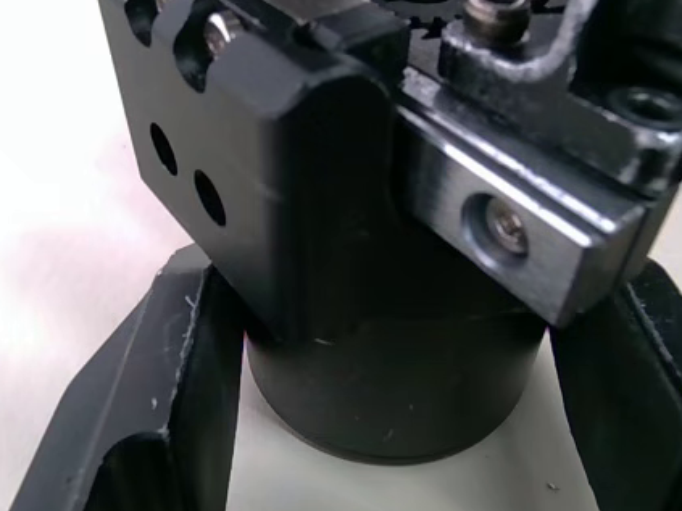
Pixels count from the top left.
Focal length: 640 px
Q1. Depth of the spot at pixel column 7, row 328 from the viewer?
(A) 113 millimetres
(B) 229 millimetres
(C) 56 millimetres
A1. A

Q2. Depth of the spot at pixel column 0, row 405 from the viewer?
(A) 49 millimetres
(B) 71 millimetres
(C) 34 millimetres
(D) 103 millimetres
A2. D

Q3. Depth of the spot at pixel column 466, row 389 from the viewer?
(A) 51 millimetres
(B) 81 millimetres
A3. B

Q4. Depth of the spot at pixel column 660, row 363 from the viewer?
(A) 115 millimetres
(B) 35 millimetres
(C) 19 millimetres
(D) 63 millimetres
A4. D

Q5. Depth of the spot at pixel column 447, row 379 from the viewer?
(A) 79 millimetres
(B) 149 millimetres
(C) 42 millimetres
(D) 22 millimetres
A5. A

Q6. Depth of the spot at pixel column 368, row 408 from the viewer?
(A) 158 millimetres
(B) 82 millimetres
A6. B

